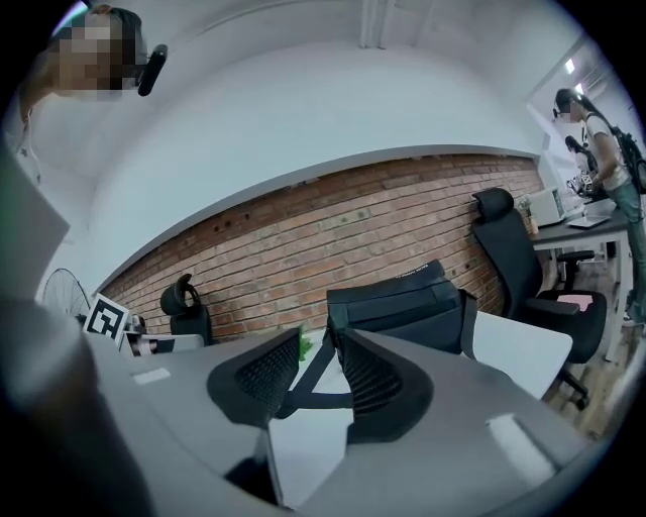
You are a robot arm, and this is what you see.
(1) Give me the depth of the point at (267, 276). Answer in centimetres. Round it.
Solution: It's 68 cm away.
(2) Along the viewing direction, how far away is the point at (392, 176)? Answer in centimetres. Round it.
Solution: Roughly 69 cm.
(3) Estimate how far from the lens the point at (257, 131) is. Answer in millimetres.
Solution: It's 594 mm away.
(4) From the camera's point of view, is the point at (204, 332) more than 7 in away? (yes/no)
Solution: Yes
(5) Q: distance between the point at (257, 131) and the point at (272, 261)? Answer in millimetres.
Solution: Close to 646 mm.
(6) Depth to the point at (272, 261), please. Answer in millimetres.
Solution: Depth: 685 mm.
